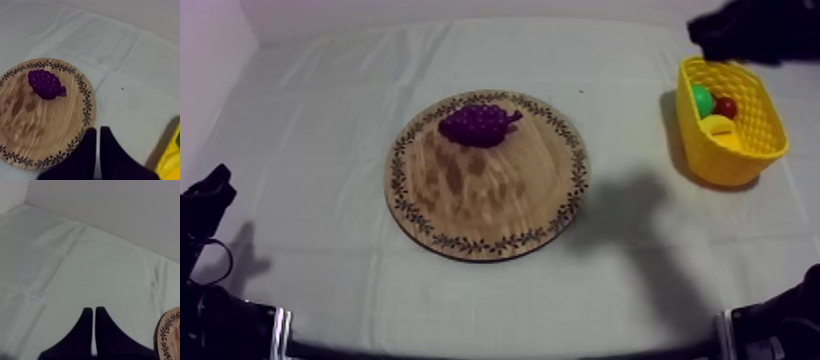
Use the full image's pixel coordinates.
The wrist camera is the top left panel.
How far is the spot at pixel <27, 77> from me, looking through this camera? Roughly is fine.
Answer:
20 inches
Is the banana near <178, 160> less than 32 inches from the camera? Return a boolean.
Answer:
true
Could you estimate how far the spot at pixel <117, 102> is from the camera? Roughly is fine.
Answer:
18 inches
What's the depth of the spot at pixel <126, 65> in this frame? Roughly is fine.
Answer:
20 inches
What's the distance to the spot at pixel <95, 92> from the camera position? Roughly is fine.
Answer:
19 inches
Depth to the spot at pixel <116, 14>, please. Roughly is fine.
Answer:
24 inches
